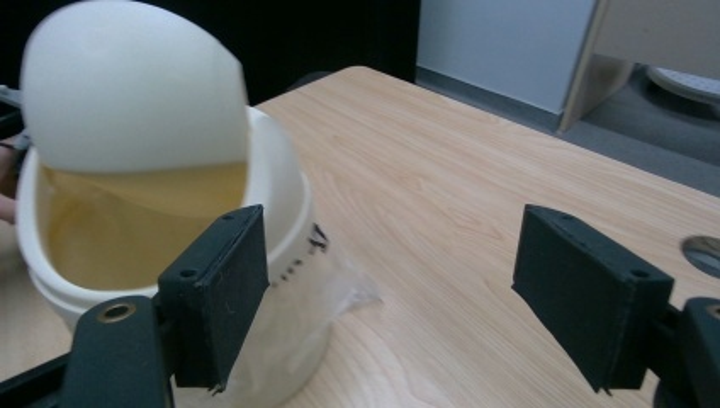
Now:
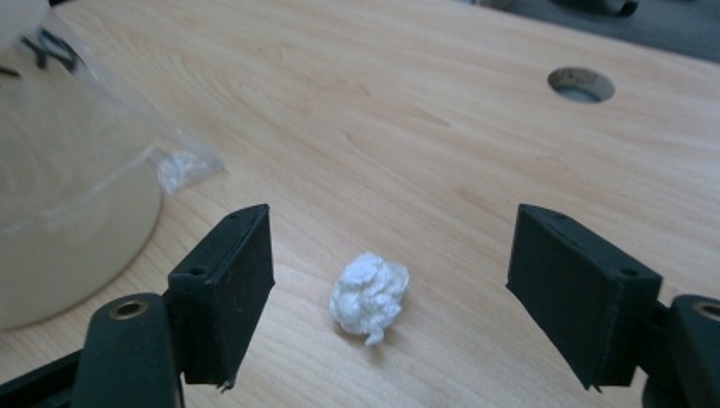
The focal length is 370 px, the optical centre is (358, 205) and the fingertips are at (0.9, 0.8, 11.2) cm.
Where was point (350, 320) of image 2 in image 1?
out of view
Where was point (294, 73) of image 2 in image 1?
[432, 207]
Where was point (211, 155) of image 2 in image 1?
[368, 283]
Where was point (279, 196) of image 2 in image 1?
[428, 334]
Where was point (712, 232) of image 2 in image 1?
out of view
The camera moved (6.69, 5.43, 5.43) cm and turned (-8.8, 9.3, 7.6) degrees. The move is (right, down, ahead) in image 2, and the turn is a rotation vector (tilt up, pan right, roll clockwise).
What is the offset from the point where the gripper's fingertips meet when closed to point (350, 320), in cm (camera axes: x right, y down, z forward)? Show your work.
In image 1: out of view, so can't triangulate
Estimated depth ≈ 16.8 cm
Right of the camera = (x − centre x) × depth ÷ focal length = (350 − 358) × 16.8 ÷ 370 = -0.4 cm
Down from the camera = (y − centre y) × depth ÷ focal length = (320 − 205) × 16.8 ÷ 370 = 5.2 cm
From the fingertips = (right, down, depth) − fingertips = (-0.4, 5.2, 16.8) − (0.9, 0.8, 11.2) = (-1.3, 4.4, 5.6) cm
Between the fingers? no
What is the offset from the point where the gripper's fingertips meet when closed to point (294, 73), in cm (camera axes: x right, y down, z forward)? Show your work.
In image 1: (432, 207)
Lens distortion: small
With the camera's turn undone = (432, 207) rotated by (8.8, -9.3, -7.6) degrees = (367, 144)
Shift in x = 367 − 294 = 73 px
Pixels from centre = 367 − 358 = 9 px
Depth = (focal length × move right − pixels from centre × move ahead) ÷ shift = (370 × 6.69 − 9 × 5.43) ÷ 73 = (2475.3 − 48.87) ÷ 73 = 2426.43 ÷ 73 = 33.2 cm
Right of the camera = (x − centre x) × depth ÷ focal length = (294 − 358) × 33.2 ÷ 370 = -5.7 cm
Down from the camera = (y − centre y) × depth ÷ focal length = (73 − 205) × 33.2 ÷ 370 = -11.8 cm
From the fingertips = (right, down, depth) − fingertips = (-5.7, -11.8, 33.2) − (0.9, 0.8, 11.2) = (-6.6, -12.6, 22.0) cm
Between the fingers? no
